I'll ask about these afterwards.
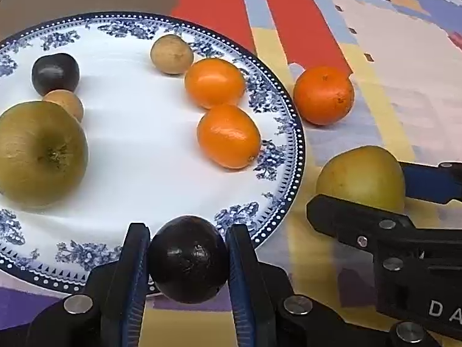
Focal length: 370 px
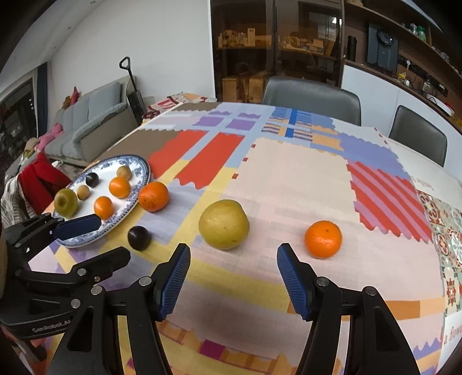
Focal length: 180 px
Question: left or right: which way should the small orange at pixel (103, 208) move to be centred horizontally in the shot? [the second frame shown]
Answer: right

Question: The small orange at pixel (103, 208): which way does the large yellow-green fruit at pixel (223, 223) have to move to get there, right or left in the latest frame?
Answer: left

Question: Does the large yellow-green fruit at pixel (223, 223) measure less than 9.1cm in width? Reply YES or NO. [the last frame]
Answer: YES

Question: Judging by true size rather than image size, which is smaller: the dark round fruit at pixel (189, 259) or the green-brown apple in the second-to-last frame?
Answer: the dark round fruit

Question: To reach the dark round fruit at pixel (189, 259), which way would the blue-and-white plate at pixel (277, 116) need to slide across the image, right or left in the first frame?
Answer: left

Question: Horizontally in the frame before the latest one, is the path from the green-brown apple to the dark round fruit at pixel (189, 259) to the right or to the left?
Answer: right

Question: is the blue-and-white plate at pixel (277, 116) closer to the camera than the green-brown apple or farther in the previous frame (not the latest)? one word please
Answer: farther

